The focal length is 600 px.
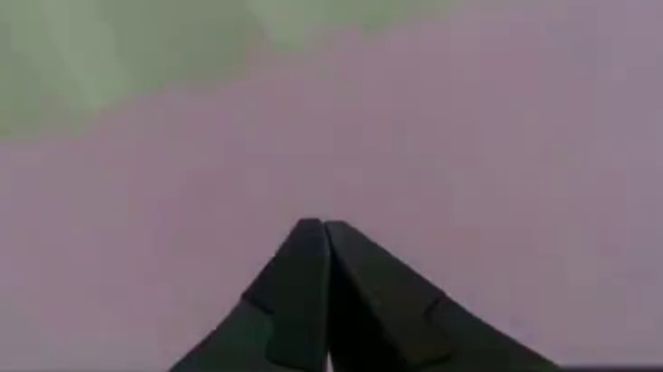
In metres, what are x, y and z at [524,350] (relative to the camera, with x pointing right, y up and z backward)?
(0.020, -0.017, -0.066)

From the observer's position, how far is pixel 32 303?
13.0 centimetres

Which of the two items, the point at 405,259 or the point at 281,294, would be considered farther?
the point at 405,259

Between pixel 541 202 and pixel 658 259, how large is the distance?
0.098 feet

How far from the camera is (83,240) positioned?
5.22 inches

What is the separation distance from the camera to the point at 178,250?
13.5 cm

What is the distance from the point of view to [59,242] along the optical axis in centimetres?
13.2

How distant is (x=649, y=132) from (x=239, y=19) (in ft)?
0.332

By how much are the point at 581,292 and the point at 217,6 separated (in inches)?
4.24

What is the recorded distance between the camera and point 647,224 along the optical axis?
14.6cm

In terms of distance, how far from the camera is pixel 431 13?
0.472 feet

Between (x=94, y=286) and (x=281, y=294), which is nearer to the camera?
(x=281, y=294)

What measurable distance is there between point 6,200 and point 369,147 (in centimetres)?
8.5

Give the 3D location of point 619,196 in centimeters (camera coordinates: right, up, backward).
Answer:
(6.7, -0.2, -14.6)

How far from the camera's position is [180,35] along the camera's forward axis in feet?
0.449

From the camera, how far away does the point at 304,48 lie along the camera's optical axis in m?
0.140

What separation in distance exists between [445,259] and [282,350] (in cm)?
8.5

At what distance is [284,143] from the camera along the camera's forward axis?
139mm

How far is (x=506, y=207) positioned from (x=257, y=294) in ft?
0.278

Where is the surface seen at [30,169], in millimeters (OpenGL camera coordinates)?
(-70, 4, -132)
